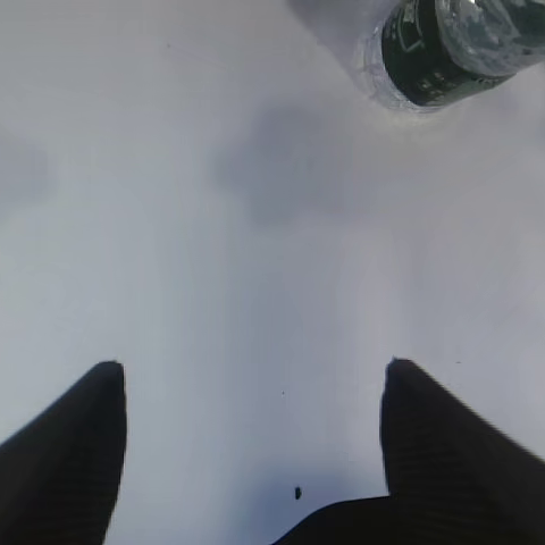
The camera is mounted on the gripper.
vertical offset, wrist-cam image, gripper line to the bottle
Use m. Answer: Up: 0.067 m
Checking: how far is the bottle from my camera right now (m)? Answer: About 0.238 m
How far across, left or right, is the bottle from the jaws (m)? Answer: Right: 0.080 m
